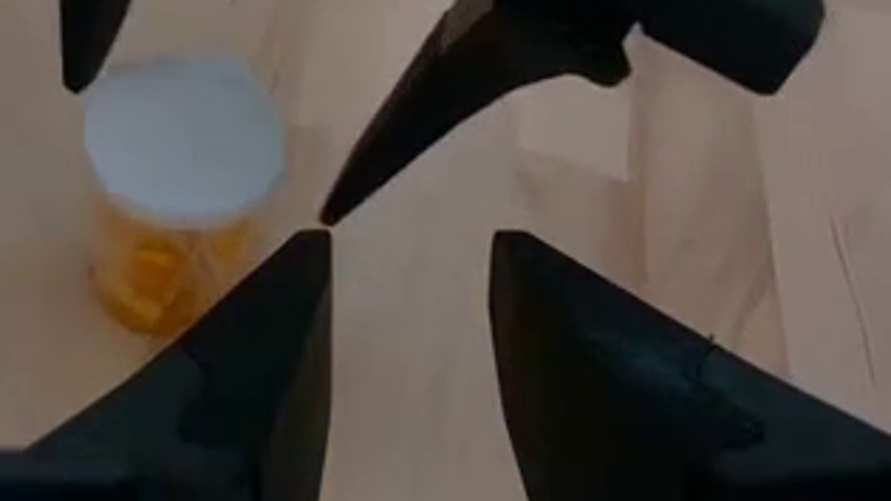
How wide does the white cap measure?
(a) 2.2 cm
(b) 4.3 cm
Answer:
(b)
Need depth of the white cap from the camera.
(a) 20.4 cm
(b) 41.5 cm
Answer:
(a)
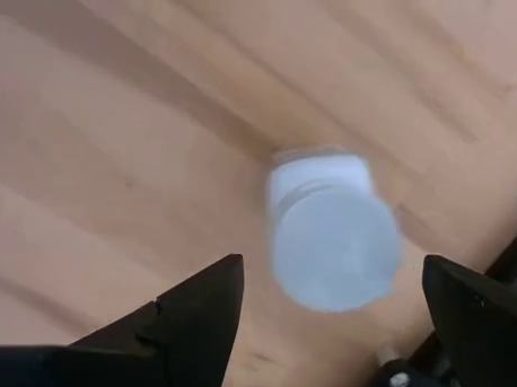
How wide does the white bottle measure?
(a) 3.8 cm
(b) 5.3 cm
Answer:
(a)
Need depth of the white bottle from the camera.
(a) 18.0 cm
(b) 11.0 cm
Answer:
(b)
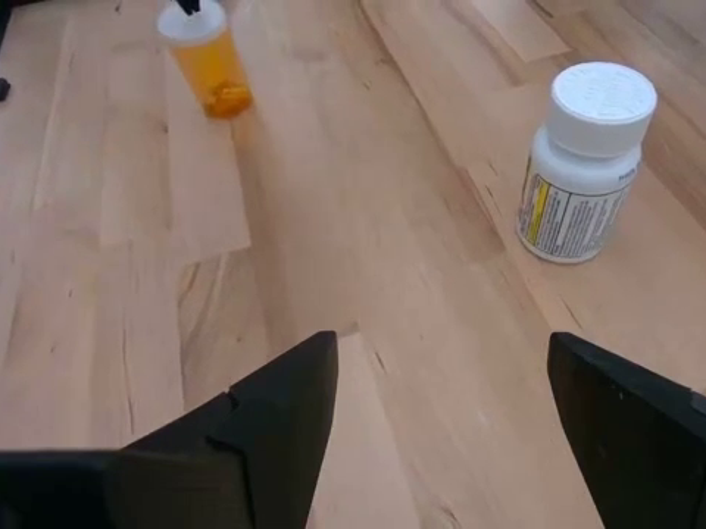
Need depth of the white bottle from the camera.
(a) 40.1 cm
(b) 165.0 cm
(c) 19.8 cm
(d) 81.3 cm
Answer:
(c)
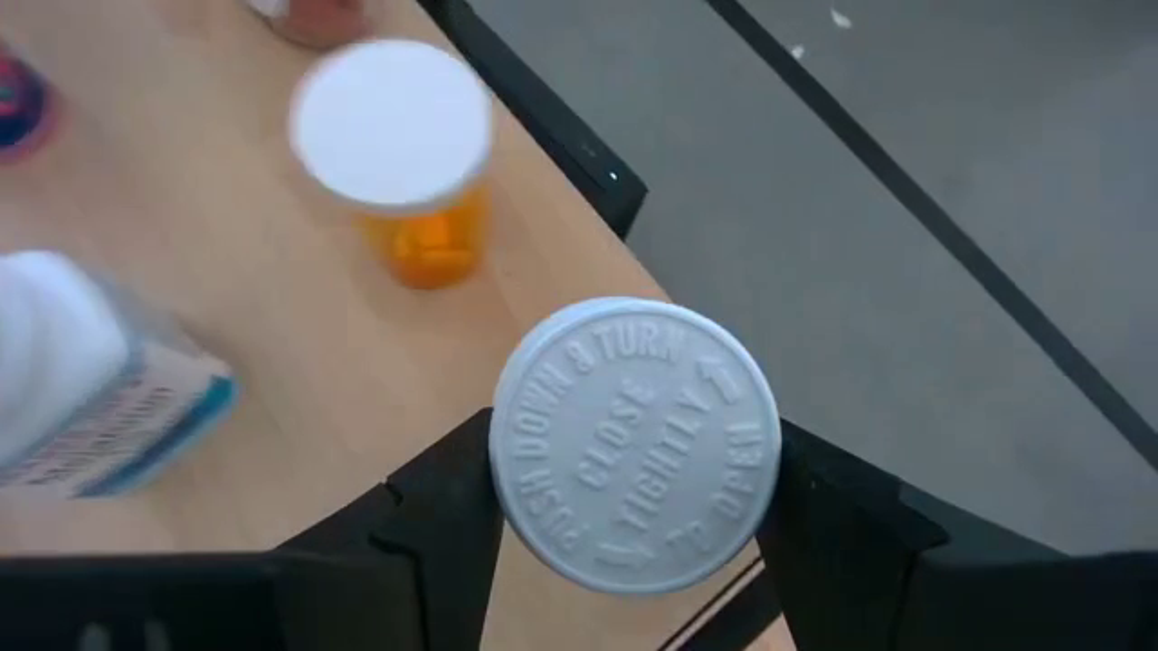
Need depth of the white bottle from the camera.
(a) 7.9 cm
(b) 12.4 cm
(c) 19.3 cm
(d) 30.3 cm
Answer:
(b)
